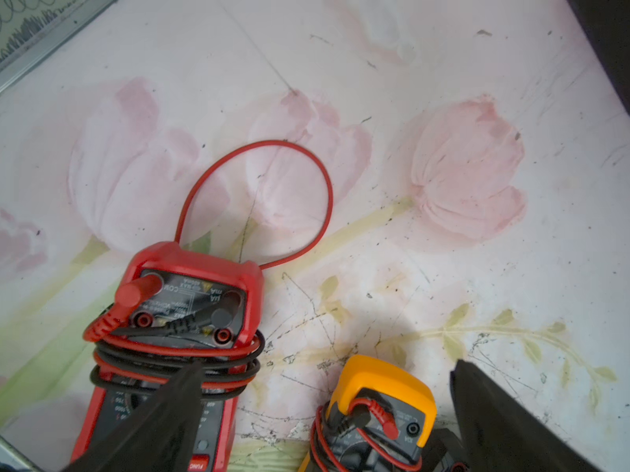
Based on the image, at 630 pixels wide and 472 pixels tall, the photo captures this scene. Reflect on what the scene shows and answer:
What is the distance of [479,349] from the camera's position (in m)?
0.23

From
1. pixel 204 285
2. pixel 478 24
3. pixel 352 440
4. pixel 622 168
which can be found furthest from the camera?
pixel 622 168

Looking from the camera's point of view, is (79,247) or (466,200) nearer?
(79,247)

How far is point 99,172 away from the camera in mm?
187

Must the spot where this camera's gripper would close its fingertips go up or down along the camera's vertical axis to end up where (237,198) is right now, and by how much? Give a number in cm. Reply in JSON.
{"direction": "up", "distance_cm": 7.4}

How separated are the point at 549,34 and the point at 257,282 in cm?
30.2

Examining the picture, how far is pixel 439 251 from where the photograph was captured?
0.21 meters

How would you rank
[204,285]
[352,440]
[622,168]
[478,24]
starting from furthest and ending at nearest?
[622,168] > [478,24] > [352,440] > [204,285]

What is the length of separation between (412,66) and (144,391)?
265 mm

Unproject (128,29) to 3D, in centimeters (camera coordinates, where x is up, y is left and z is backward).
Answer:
(13.1, 12.5, -18.2)

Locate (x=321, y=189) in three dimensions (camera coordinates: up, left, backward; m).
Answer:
(0.033, -0.005, -0.202)

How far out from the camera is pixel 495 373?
0.23m

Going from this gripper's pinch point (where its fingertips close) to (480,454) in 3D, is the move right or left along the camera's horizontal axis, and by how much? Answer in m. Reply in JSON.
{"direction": "right", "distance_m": 0.046}

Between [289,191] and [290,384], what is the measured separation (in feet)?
0.46

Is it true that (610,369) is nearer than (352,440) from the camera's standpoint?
No

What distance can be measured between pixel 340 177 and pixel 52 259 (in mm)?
204

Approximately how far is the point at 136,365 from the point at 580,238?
0.35 m

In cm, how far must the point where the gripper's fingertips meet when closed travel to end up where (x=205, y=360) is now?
8.3

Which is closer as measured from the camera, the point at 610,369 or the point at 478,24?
the point at 478,24

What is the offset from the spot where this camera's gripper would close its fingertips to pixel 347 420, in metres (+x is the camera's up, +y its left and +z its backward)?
(-0.062, -0.015, -0.074)

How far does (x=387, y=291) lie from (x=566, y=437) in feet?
0.74

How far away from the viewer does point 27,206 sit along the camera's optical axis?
0.18 m

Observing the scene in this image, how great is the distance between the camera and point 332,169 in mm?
202

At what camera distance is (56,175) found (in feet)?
0.60

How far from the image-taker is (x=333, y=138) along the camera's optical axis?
0.656 ft

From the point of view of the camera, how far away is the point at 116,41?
0.18 meters

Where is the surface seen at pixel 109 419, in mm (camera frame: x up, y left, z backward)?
(-92, 109, -150)
